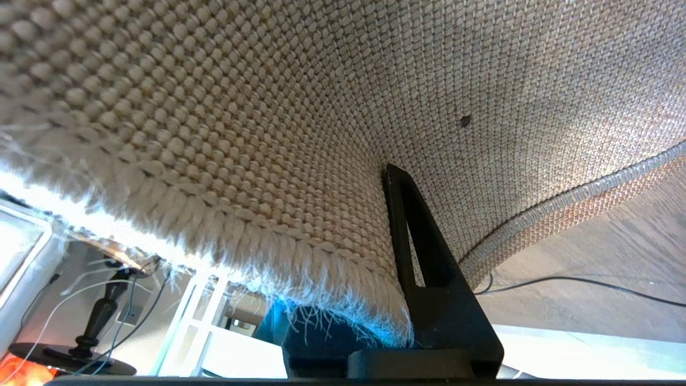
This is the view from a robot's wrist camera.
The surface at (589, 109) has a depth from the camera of 5 inches.
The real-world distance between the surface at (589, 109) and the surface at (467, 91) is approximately 2 inches.
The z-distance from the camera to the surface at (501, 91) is 5 inches.
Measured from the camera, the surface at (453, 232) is 6 inches away.
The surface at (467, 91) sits 5 inches from the camera.
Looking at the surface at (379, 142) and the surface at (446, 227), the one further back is the surface at (446, 227).
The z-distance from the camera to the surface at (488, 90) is 5 inches.
